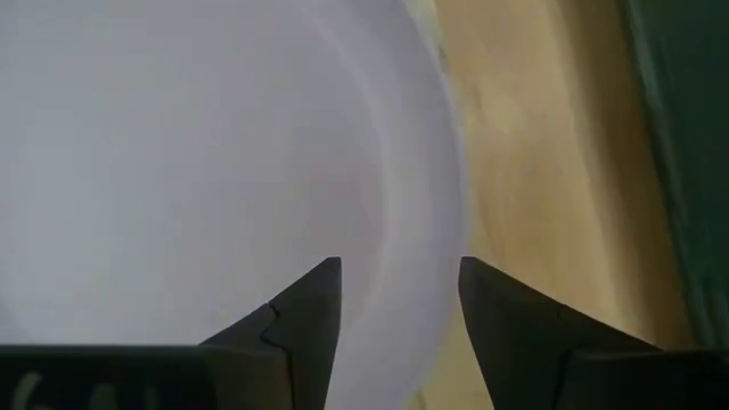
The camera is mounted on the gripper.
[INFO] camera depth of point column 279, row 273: 6 in
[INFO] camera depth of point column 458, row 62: 6 in
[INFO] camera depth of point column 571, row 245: 6 in
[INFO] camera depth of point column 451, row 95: 6 in
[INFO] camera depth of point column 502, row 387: 3 in
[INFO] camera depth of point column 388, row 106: 6 in
